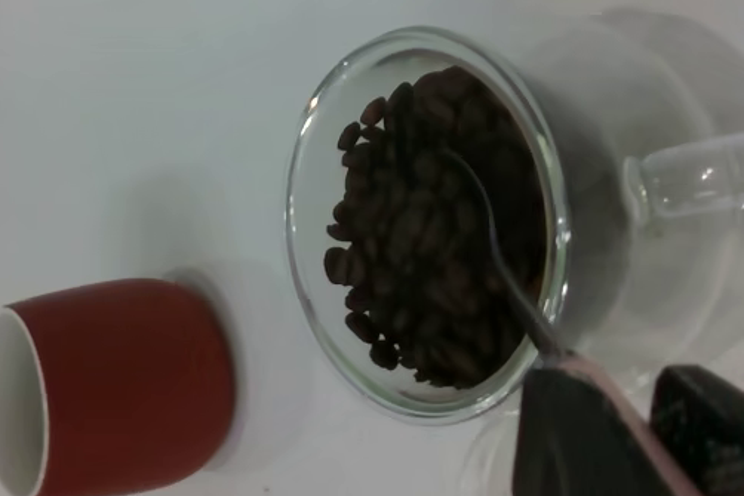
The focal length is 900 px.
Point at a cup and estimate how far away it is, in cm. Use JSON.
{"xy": [107, 379], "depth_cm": 35.5}
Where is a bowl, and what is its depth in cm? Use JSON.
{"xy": [396, 58], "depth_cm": 21.5}
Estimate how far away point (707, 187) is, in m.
0.225
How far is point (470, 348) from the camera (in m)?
0.201
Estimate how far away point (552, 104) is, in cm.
26.4
